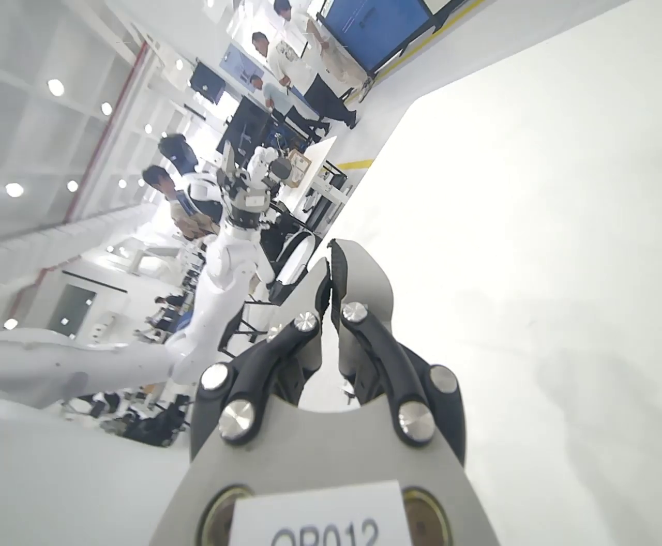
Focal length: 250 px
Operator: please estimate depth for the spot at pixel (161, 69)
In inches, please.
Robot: 170.6
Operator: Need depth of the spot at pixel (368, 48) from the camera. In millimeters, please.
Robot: 2958
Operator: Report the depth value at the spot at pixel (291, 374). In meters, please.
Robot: 0.085
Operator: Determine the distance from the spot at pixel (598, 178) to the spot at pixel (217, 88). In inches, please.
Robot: 235.6
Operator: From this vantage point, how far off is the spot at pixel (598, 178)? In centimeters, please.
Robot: 23.5
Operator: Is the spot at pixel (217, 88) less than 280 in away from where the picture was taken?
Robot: yes
